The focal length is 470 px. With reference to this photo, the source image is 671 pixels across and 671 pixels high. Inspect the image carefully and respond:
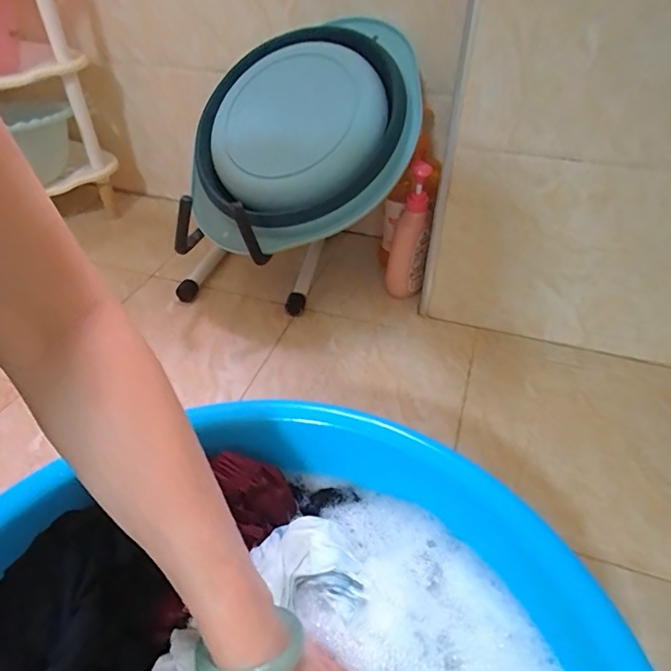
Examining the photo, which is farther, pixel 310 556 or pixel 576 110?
pixel 576 110

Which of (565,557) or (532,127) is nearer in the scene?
(565,557)

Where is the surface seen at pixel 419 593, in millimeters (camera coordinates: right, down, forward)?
(64, 199, 364)

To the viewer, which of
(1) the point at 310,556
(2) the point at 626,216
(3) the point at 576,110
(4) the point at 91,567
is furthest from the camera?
(2) the point at 626,216

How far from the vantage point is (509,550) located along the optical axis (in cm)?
36.0

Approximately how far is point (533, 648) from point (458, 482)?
0.119 m

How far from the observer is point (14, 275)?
0.246m

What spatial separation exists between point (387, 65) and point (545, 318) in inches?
17.38

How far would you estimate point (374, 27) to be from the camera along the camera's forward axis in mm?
718

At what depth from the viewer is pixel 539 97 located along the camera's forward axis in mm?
530

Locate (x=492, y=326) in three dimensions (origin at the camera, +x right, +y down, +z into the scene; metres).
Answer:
(0.252, -0.015, 0.762)

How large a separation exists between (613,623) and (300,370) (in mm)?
483

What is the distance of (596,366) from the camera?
28.23 inches

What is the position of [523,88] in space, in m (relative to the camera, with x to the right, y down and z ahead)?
(0.216, -0.284, 0.544)

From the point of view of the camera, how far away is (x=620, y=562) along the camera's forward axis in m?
0.497

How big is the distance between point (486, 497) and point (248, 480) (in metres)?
0.197

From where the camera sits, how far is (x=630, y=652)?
0.289 metres

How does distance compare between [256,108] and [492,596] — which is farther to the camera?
[256,108]

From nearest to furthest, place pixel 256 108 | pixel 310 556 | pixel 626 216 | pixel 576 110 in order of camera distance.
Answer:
pixel 310 556 → pixel 576 110 → pixel 626 216 → pixel 256 108

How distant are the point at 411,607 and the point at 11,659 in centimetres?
25.7

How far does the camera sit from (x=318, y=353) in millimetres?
728

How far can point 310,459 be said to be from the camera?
44.1 centimetres

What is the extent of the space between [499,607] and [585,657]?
5.9 cm
